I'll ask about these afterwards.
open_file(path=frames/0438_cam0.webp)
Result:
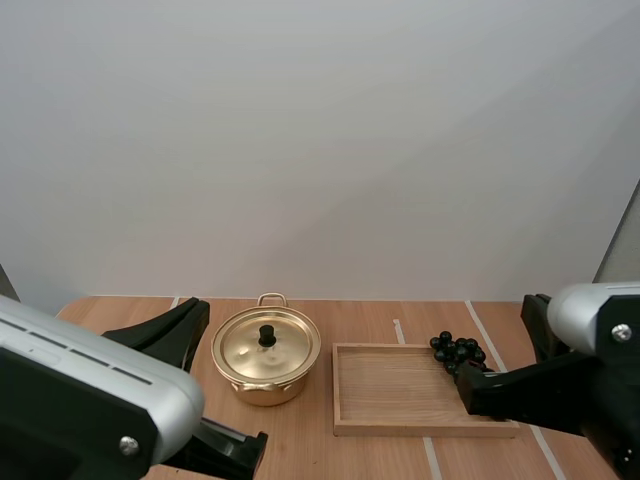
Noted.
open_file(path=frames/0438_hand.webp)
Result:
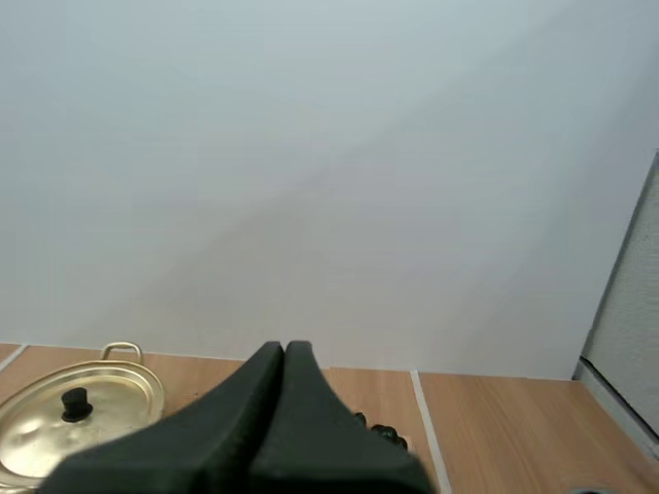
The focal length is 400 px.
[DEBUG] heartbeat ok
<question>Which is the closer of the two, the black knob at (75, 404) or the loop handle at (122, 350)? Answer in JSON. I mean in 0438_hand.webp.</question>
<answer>{"answer": "black knob"}</answer>
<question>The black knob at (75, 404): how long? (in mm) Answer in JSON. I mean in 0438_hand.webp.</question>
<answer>{"answer_mm": 34}</answer>
